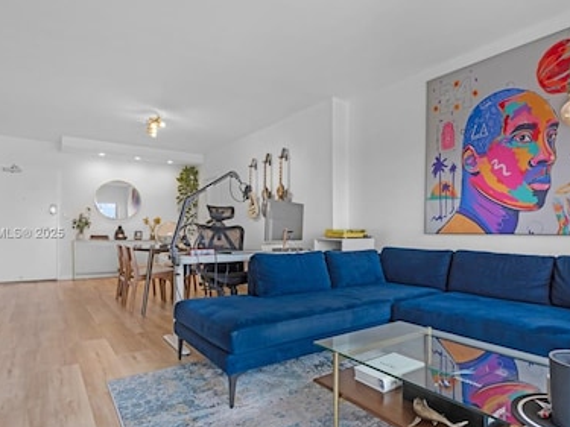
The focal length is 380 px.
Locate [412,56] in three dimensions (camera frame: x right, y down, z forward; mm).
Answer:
(1232, -1464, 3474)

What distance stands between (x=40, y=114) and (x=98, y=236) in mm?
2669

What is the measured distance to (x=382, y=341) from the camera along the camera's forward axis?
1.76 m

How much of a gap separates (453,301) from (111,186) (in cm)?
737

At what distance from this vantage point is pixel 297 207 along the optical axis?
16.9ft

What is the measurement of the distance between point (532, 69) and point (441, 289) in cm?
194

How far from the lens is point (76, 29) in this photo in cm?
350

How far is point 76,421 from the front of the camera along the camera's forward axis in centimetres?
208

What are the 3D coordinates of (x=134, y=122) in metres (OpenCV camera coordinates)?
(-2.10, -1.32, 6.21)

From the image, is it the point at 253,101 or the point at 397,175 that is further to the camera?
the point at 253,101

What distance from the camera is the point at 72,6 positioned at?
3.15 metres

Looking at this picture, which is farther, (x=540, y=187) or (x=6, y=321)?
(x=6, y=321)

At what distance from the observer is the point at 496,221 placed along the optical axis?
296 cm

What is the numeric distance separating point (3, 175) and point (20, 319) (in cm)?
395

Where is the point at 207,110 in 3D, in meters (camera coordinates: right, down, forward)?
(-0.95, -1.38, 5.52)

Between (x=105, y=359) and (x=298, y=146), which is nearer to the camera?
(x=105, y=359)

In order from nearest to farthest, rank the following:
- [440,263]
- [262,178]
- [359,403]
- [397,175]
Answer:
[359,403]
[440,263]
[397,175]
[262,178]

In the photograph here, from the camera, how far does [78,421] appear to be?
2.08 metres

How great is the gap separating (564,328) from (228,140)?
6280mm

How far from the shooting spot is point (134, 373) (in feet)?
8.88

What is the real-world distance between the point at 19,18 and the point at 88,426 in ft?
9.93

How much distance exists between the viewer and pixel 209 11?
3.05m

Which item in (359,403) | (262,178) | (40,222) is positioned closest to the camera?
(359,403)
